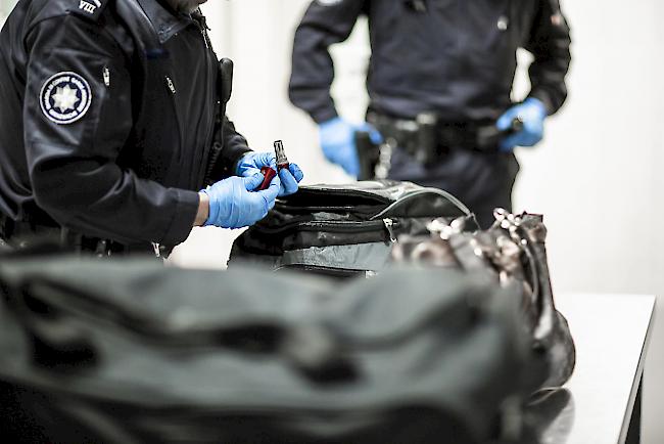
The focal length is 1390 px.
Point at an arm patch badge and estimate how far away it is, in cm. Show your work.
Pixel: (65, 97)
Edge pixels: (46, 116), (85, 80)
Span in the image = sqrt((85 - 46)^2 + (116 - 80)^2) = 53 px
Real span ≈ 8.1 cm
Depth = focal length * real span / span in the image = 1390 * 8.1 / 53 = 212.4 cm
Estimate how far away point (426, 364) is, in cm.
145.8
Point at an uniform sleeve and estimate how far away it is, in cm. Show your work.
Pixel: (91, 140)
Edge pixels: (42, 21), (134, 240)
Span in the image = sqrt((134 - 42)^2 + (240 - 21)^2) = 238 px
Real span ≈ 37.0 cm
Depth = focal length * real span / span in the image = 1390 * 37.0 / 238 = 216.1 cm
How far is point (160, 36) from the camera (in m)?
2.276
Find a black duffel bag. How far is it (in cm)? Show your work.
Pixel: (344, 227)
Edge pixels: (232, 250), (461, 203)
Span in the image = sqrt((461 - 232)^2 + (250 - 203)^2) = 234 px
Real span ≈ 42.0 cm
Depth = focal length * real span / span in the image = 1390 * 42.0 / 234 = 249.5 cm
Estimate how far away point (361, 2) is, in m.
3.546
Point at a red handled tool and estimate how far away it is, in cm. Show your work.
Pixel: (280, 165)
Edge pixels: (262, 189), (283, 143)
Span in the image = sqrt((283 - 262)^2 + (189 - 143)^2) = 51 px
Real span ≈ 9.1 cm
Depth = focal length * real span / span in the image = 1390 * 9.1 / 51 = 248.0 cm
